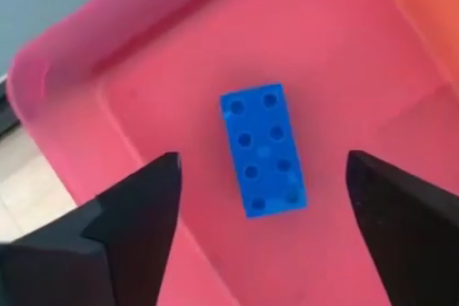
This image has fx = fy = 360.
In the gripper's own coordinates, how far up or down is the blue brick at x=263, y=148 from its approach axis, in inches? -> down 0.8 in
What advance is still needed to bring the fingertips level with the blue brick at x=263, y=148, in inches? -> 2.3 in
